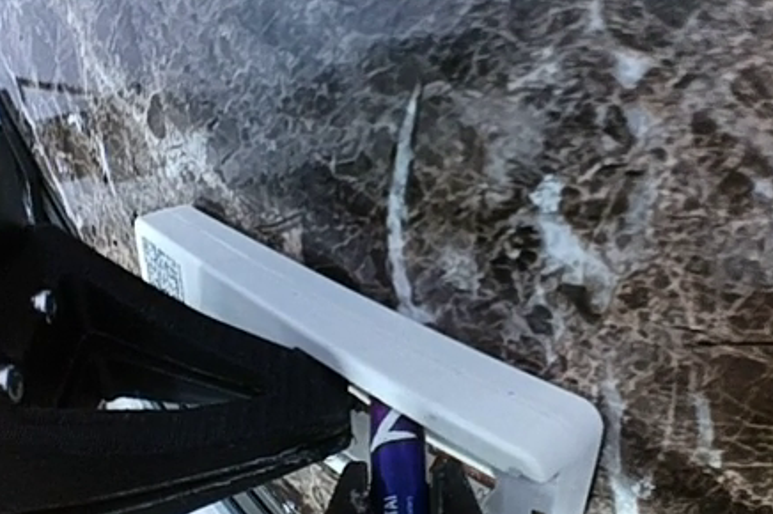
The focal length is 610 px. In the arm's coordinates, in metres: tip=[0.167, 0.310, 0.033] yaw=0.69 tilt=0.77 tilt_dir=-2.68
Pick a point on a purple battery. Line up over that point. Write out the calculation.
Purple battery: pixel (399, 477)
Going straight down, the gripper lands at: (438, 457)
Offset right in the picture ≈ 0.005 m (measured in the arm's xy plane; from this camera angle, the point appears left of the landing spot)
Offset up in the picture ≈ 0.009 m (measured in the arm's xy plane; from this camera angle, the point appears below the landing spot)
Picture right, in the arm's axes = (cos(yaw), sin(yaw)) = (cos(0.69), sin(0.69)) = (0.771, 0.637)
Picture up, in the arm's axes = (-sin(yaw), cos(yaw)) = (-0.637, 0.771)
Move = offset right × picture right + offset up × picture up = 0.005 × (0.771, 0.637) + 0.009 × (-0.637, 0.771) = (-0.002, 0.010) m
Goal = tip + move = (0.167, 0.310) + (-0.002, 0.010) = (0.165, 0.320) m
Distance to move = √((-0.002)² + 0.010²) = 0.010 m
Lined up before moving (within 0.02 m)? 0.010 < 0.02, so yes
